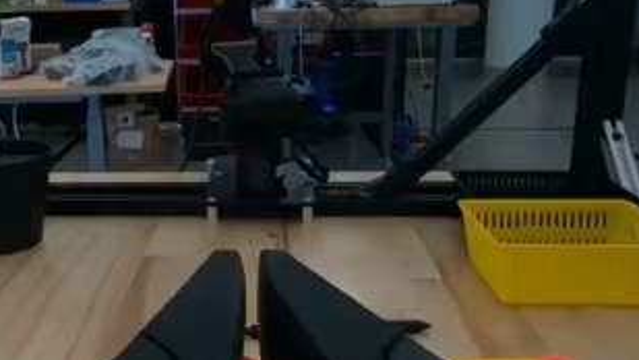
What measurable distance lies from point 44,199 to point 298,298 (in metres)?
0.64

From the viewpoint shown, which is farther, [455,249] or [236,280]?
[455,249]

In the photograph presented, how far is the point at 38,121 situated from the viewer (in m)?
2.69

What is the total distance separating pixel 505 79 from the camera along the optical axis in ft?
2.51

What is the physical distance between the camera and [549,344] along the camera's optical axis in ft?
1.72

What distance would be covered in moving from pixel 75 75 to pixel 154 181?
58.92 inches

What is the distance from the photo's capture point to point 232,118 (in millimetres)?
739

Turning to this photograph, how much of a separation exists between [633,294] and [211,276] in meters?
0.56

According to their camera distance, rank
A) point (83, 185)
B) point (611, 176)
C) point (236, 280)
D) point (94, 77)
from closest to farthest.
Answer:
1. point (236, 280)
2. point (611, 176)
3. point (83, 185)
4. point (94, 77)

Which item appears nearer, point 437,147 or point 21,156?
point 21,156

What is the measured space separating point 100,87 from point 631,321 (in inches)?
73.82

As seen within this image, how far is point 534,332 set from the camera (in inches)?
21.23

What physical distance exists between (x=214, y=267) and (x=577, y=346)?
18.96 inches

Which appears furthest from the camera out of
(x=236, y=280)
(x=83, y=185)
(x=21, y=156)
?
(x=83, y=185)

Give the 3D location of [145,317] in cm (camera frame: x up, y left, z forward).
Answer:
(-11.1, 14.1, 52.7)

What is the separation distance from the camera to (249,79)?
746 millimetres

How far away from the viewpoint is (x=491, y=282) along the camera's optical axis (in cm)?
60.1

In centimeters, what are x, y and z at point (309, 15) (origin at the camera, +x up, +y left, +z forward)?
(58.6, 4.7, 241.2)

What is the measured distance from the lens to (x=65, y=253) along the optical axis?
0.65m

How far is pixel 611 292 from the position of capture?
0.58 meters

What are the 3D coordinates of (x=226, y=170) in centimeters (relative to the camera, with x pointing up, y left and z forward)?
(1.1, 11.7, 81.9)

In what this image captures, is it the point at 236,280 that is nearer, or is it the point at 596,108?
the point at 236,280

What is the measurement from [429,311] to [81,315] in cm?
28.2
